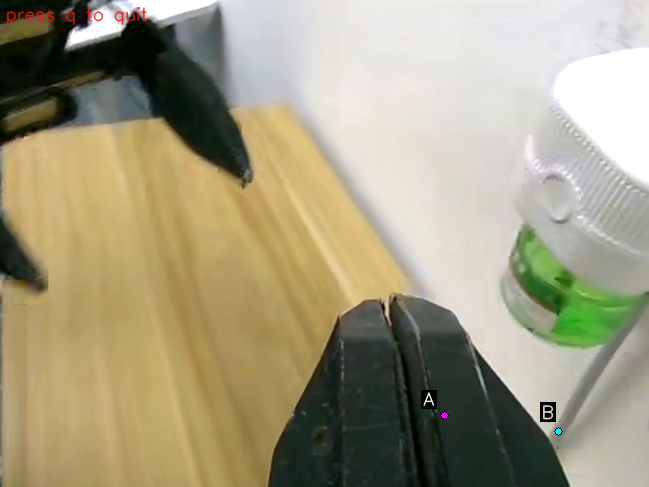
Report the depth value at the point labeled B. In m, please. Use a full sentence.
The depth of the point labeled B is 0.317 m.
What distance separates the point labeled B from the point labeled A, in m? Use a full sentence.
Between the point labeled B and the point labeled A, the distance is 0.289 m.
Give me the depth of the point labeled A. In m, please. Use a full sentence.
The picture puts the point labeled A at a depth of 0.066 m.
